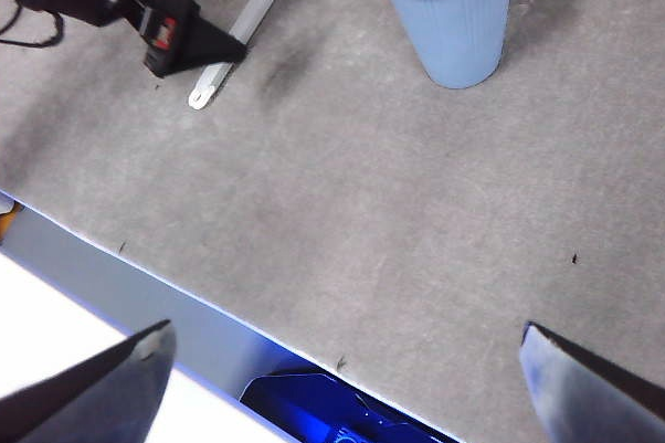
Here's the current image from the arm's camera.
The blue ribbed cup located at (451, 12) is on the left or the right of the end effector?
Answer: Right.
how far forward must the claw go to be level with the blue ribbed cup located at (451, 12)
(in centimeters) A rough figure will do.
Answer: 19 cm along the approach axis.
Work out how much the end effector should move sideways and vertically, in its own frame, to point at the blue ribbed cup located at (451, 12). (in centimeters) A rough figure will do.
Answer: You'd move 6 cm to the right and 9 cm up.
